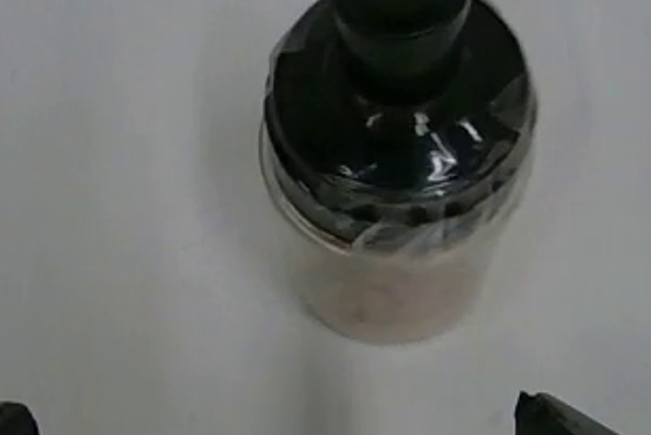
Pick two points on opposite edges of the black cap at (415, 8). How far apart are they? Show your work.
Real size: about 2.3 cm
Edge pixels: (333, 8), (469, 8)
Apparent size = 469 - 333 = 136 px
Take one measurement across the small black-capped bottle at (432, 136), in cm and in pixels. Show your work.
Real size: about 5.5 cm
Edge pixels: (265, 113), (528, 150)
Apparent size = sqrt((528 - 265)^2 + (150 - 113)^2) = 266 px
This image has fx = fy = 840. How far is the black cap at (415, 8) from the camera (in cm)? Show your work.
Distance from the camera = focal length * real size / apparent size = 840 * 2.3 / 136 = 14.2 cm
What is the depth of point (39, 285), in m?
0.279
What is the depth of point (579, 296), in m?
0.265
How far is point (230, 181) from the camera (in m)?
0.284
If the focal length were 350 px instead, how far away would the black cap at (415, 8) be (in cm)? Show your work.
Distance from the camera = focal length * real size / apparent size = 350 * 2.3 / 136 = 5.9 cm
